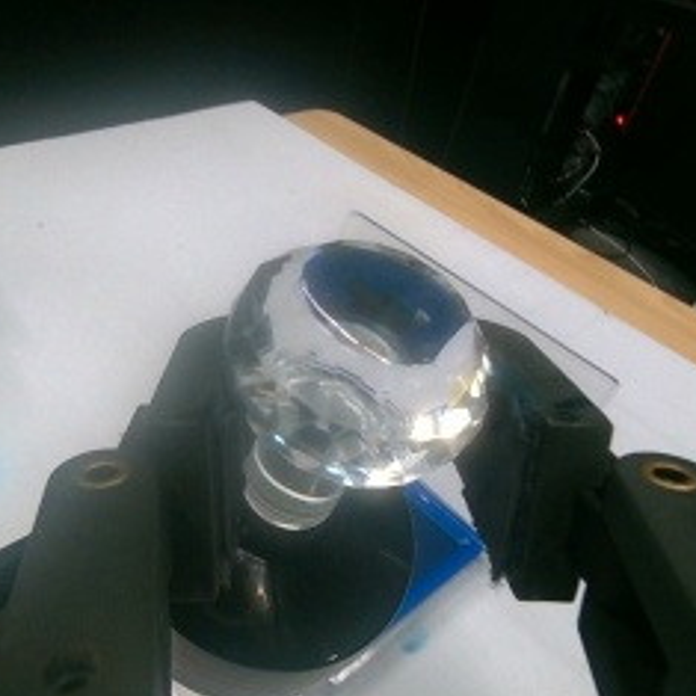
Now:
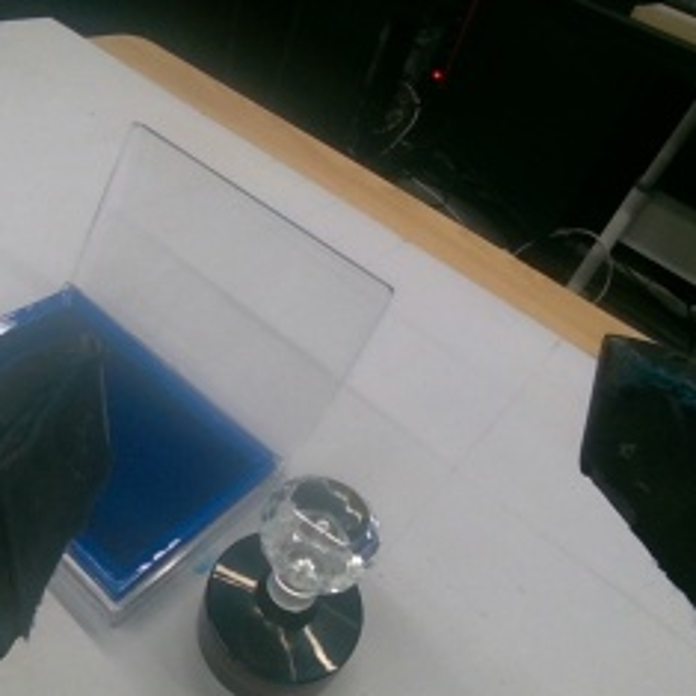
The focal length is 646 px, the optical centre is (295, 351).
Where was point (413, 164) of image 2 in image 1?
[590, 212]
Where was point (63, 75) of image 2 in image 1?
[266, 154]
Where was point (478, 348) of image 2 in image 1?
[694, 431]
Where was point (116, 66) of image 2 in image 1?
[311, 142]
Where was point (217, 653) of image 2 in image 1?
out of view
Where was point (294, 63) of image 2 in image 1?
[468, 118]
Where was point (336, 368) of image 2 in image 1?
hidden
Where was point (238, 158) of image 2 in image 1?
[429, 228]
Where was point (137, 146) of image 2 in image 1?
[353, 232]
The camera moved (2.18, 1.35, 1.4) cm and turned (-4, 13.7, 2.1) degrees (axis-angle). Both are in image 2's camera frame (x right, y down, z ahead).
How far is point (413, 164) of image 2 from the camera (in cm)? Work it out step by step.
In image 1: (590, 212)
Lens distortion: small
With the camera's turn undone = (590, 212) rotated by (4, -13.7, -2.1) degrees = (416, 169)
Shift in y = 169 - 164 = 5 px, too small to triangulate
Estimated depth ≈ 205.6 cm
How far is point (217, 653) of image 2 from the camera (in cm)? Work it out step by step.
In image 1: out of view, so can't triangulate
Estimated depth ≈ 20.1 cm
